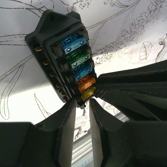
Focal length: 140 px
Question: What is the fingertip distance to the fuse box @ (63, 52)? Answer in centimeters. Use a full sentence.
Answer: Measured from the fingertips, the fuse box @ (63, 52) is 6.3 centimeters away.

